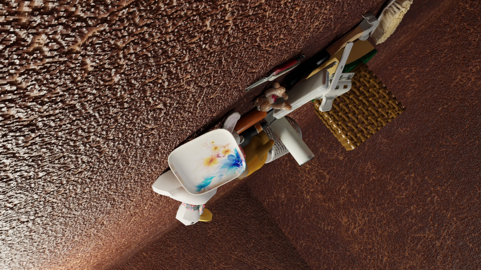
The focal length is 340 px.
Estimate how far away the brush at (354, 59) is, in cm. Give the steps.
Edge pixels: (307, 77), (369, 42)
True size across the view: about 26.0 cm
Size in pixels = sqrt((369 - 307)^2 + (77 - 42)^2) = 71 px
Distance = focal length * true size / size in pixels = 340 * 26.0 / 71 = 124.5 cm
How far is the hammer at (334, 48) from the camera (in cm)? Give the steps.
Edge pixels: (286, 88), (375, 17)
True size across the view: about 34.0 cm
Size in pixels = sqrt((375 - 286)^2 + (88 - 17)^2) = 114 px
Distance = focal length * true size / size in pixels = 340 * 34.0 / 114 = 101.4 cm
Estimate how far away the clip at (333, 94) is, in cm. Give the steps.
Edge pixels: (354, 73), (318, 109)
True size across the view: about 16.5 cm
Size in pixels = sqrt((354 - 318)^2 + (109 - 73)^2) = 51 px
Distance = focal length * true size / size in pixels = 340 * 16.5 / 51 = 110.0 cm
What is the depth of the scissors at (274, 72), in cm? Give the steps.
Edge pixels: (244, 90), (304, 56)
True size across the view: about 17.4 cm
Size in pixels = sqrt((304 - 244)^2 + (90 - 56)^2) = 69 px
Distance = focal length * true size / size in pixels = 340 * 17.4 / 69 = 85.7 cm
